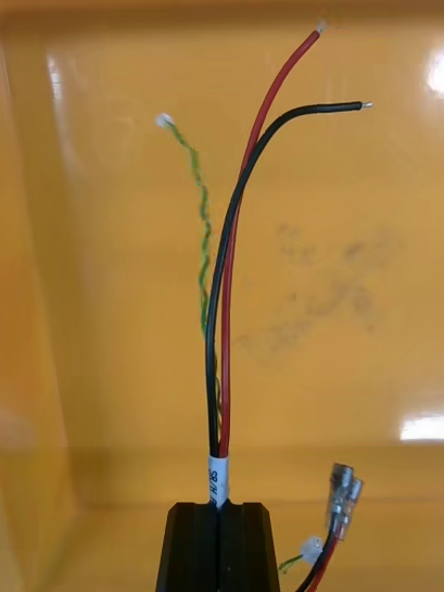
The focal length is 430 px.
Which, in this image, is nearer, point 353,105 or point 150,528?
point 353,105

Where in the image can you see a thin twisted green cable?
(205, 227)

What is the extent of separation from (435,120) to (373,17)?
0.053m

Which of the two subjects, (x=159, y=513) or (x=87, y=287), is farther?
(x=159, y=513)

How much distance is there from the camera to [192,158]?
0.670 ft

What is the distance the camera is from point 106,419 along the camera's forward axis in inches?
9.60

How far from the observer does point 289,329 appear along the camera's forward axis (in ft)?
0.748

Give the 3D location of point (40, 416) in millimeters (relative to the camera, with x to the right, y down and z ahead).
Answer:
(-96, 64, 223)

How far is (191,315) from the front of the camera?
0.226 metres

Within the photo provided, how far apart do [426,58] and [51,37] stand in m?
0.167

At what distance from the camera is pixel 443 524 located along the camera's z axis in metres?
0.245

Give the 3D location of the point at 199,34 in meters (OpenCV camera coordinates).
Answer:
(-0.010, -0.115, 0.190)

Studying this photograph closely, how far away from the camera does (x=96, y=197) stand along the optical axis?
21.0 centimetres

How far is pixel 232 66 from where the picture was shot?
0.193 m

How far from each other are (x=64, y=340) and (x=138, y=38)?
15.1cm

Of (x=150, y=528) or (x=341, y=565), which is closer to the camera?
(x=341, y=565)

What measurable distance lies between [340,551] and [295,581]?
0.031 metres

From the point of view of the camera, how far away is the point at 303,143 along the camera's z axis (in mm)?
202
